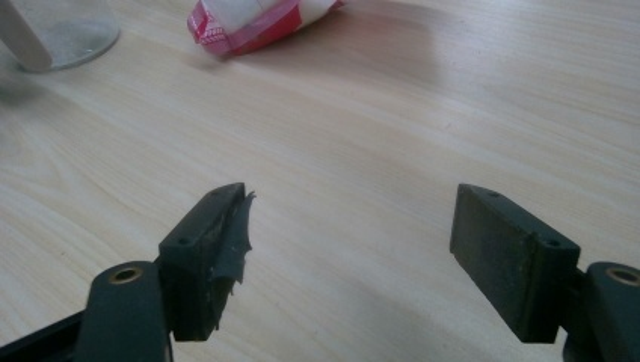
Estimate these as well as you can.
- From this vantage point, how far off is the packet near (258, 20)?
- 22.2 cm
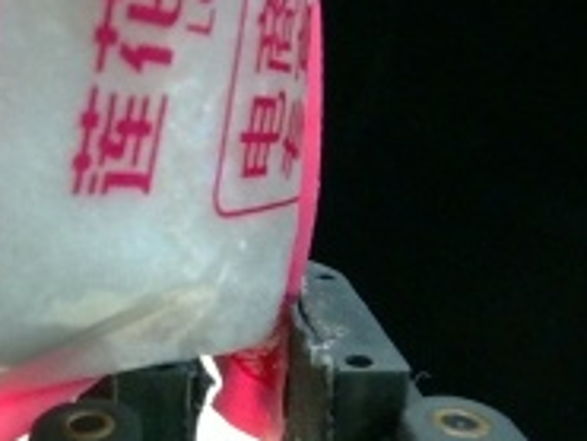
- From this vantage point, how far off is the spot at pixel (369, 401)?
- 7.8 cm
